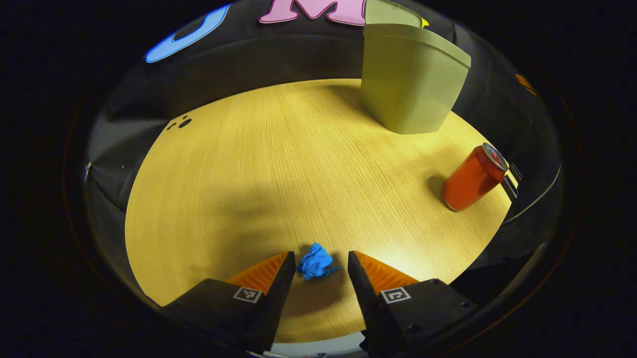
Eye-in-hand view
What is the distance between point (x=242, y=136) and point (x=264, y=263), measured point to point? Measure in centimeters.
27.5 centimeters
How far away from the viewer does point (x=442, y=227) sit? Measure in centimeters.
16.8 centimeters
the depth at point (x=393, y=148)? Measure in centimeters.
25.8 centimeters
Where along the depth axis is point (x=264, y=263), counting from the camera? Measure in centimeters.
11.2 centimeters
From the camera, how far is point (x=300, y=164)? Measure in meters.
0.236 meters
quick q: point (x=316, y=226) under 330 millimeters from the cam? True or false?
True
